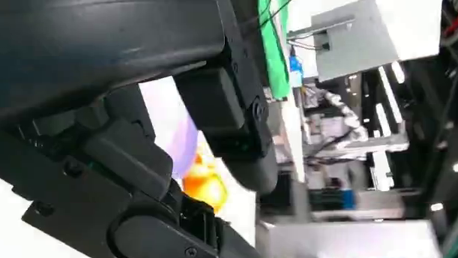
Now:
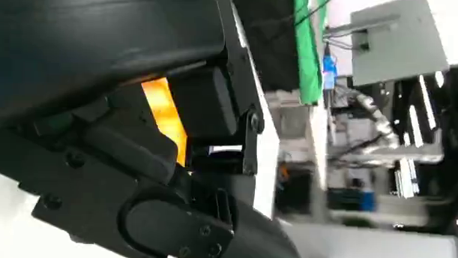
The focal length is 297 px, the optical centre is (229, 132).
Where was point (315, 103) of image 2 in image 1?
[286, 99]
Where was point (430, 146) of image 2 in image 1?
[396, 136]
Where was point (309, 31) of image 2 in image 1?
[273, 32]
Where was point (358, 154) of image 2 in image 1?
[332, 149]
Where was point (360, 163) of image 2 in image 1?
[335, 158]
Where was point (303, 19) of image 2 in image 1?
[267, 21]
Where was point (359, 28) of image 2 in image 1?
[319, 29]
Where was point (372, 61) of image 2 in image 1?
[334, 58]
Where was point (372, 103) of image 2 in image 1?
[340, 100]
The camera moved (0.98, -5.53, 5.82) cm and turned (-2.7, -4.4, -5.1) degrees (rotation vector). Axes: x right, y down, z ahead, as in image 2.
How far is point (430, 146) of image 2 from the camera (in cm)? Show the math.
In image 1: (396, 136)
Lens distortion: small
With the camera's turn undone = (396, 136) rotated by (2.7, 4.4, 5.1) degrees = (427, 138)
Disparity in y = 138 - 146 = -8 px, too small to triangulate
Estimated depth ~ 212.9 cm
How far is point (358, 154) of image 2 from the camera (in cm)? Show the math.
In image 1: (332, 149)
Lens distortion: small
With the camera's turn undone = (332, 149) rotated by (2.7, 4.4, 5.1) degrees = (357, 146)
Disparity in y = 146 - 154 = -8 px, too small to triangulate
Estimated depth ~ 233.1 cm
